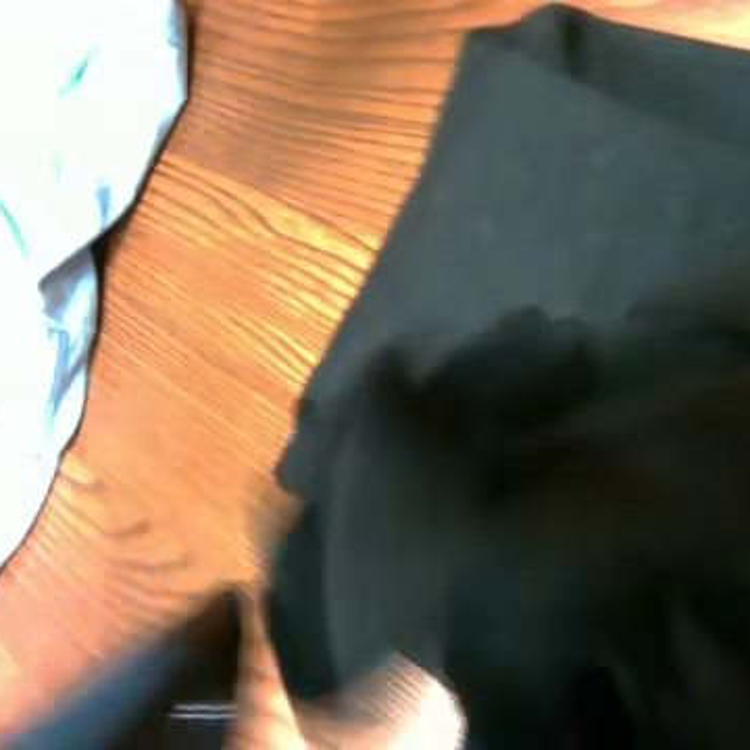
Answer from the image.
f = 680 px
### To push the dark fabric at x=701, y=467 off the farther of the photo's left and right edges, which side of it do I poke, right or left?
right

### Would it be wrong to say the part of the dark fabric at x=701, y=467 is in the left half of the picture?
yes

